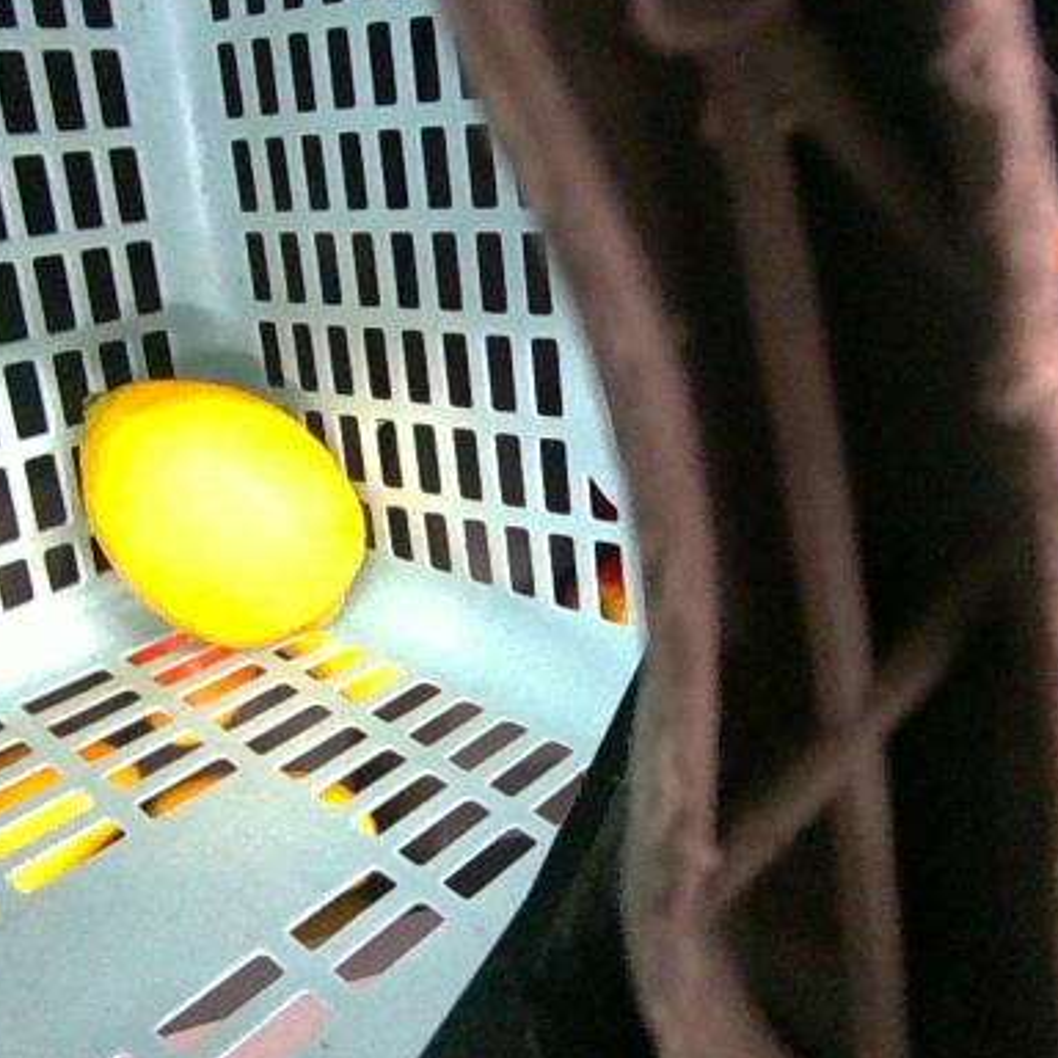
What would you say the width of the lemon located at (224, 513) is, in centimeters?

8.6

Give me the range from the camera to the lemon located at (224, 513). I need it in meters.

0.290

